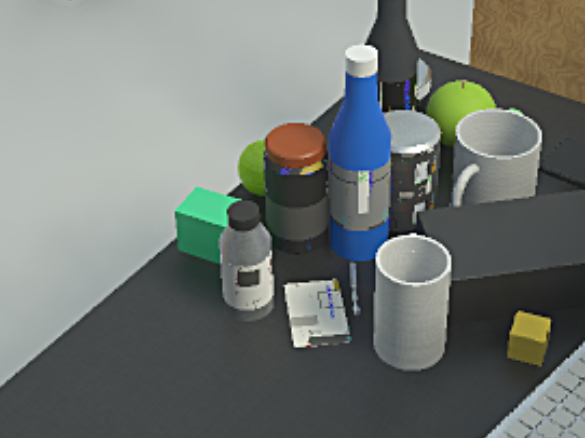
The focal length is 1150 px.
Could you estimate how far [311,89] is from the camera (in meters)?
2.758

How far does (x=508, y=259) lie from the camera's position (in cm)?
109.7

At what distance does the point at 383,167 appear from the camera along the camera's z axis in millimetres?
1121

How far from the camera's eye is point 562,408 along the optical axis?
101.4cm

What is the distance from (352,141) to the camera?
1096 mm

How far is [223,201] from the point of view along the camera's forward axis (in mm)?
1181

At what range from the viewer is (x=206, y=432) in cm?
102.2

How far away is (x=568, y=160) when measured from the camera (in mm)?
1296

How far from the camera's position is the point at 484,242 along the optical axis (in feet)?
3.663
